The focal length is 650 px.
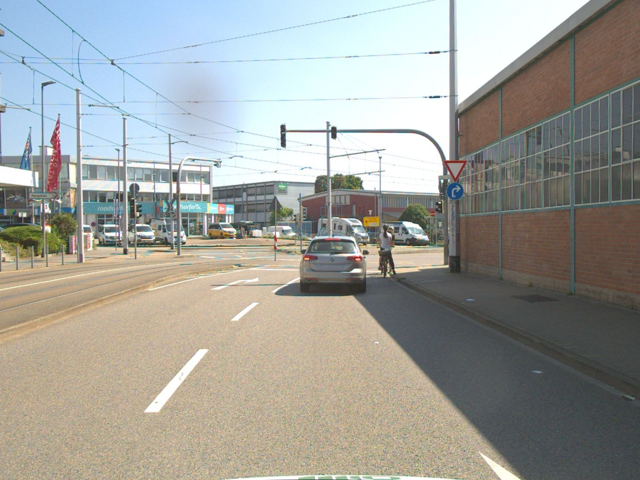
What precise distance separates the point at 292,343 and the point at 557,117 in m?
8.83

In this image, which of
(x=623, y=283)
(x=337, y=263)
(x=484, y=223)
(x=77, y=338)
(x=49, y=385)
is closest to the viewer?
(x=49, y=385)

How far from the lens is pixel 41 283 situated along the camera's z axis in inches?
755

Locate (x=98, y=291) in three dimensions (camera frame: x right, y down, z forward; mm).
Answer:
(-5602, 1232, 16287)

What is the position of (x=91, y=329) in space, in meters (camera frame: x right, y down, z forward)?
(-3.70, 1.38, 10.44)

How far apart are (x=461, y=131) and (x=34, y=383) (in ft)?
63.1

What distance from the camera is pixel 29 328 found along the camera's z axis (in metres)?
10.4

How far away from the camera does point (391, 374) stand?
7160 millimetres

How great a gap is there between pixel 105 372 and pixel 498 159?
14.3m

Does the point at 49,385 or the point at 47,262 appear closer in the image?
the point at 49,385

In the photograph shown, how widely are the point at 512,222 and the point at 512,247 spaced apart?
0.67 meters

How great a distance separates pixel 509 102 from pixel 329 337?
11010 millimetres

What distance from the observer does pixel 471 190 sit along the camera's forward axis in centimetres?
2208

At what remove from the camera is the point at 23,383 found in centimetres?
663

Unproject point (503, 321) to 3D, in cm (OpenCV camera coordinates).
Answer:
(303, 129, 1075)

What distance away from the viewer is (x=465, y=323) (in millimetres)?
11414

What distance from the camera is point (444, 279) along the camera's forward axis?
2014 centimetres

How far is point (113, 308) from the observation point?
1336 centimetres

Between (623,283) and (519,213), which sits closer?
(623,283)

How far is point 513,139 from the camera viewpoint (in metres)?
17.8

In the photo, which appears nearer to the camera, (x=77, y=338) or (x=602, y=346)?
(x=602, y=346)

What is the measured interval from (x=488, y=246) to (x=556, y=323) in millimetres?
9825

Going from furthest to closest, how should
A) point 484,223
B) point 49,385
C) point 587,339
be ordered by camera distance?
point 484,223
point 587,339
point 49,385
